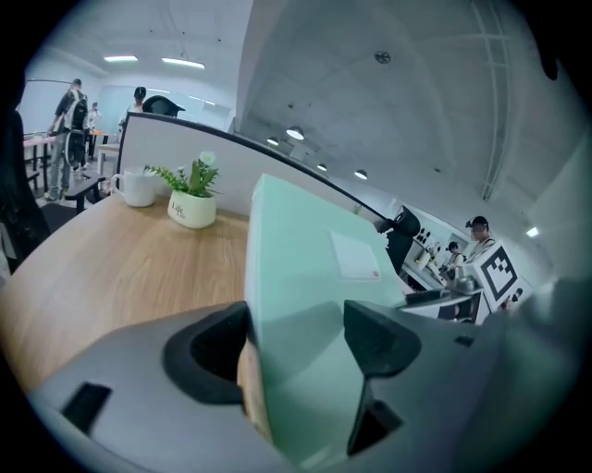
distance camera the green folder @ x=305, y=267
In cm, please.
Estimated at 9.9 cm.
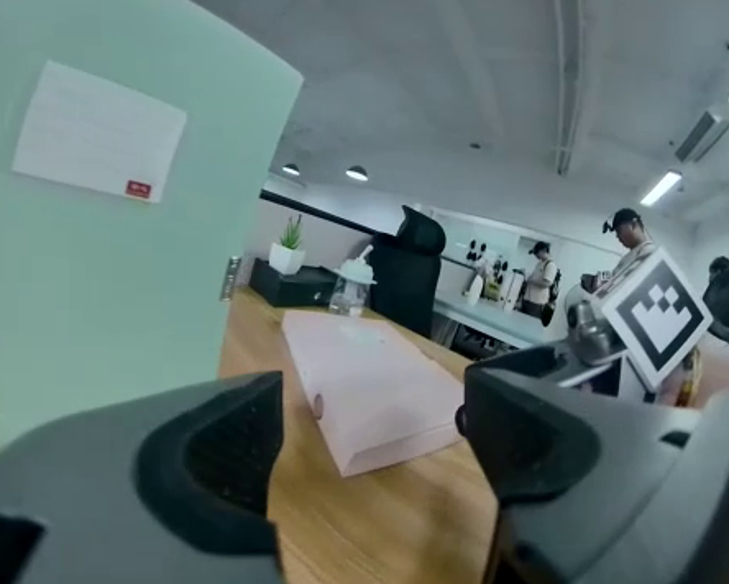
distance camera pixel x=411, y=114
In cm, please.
Estimated at 364.0 cm.
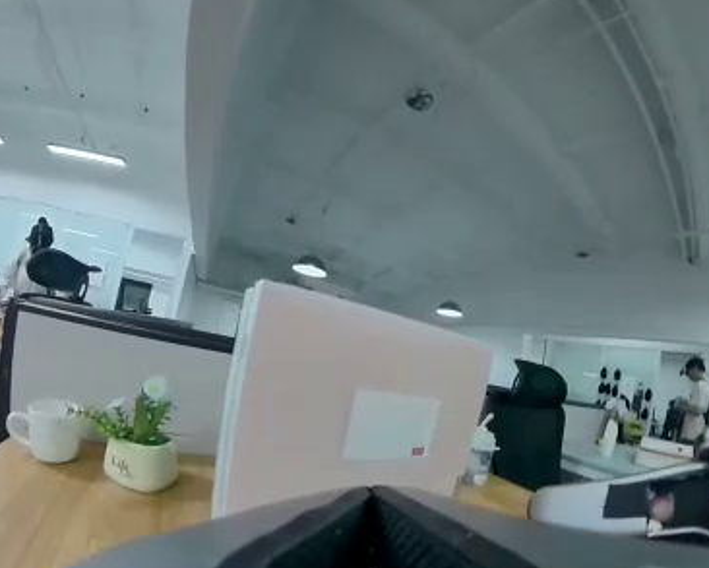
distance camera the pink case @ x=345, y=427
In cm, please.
Estimated at 20.2 cm.
